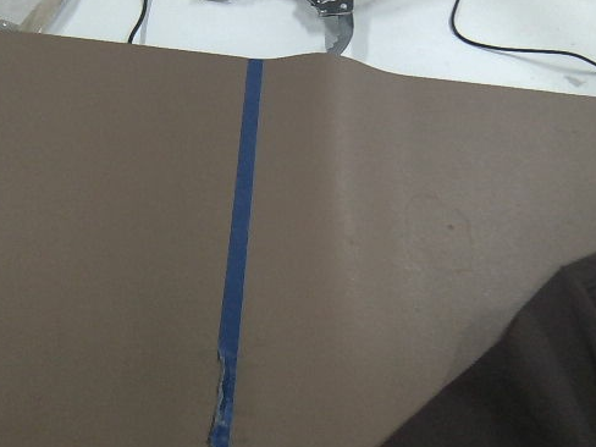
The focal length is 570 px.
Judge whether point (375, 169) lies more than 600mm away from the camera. Nope
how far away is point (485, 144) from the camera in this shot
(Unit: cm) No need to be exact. Approximately 36cm
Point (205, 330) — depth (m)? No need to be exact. Approximately 0.28m
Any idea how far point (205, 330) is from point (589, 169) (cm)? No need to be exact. Approximately 26cm
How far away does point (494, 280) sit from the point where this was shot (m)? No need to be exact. Approximately 0.31m
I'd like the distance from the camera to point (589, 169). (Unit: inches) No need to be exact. Approximately 14in
